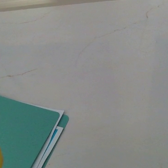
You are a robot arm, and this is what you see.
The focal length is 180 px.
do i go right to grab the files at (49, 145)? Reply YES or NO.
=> NO
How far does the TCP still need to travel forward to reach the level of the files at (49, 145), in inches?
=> The remaining forward travel before the fingers are even with the files at (49, 145) is 3in.
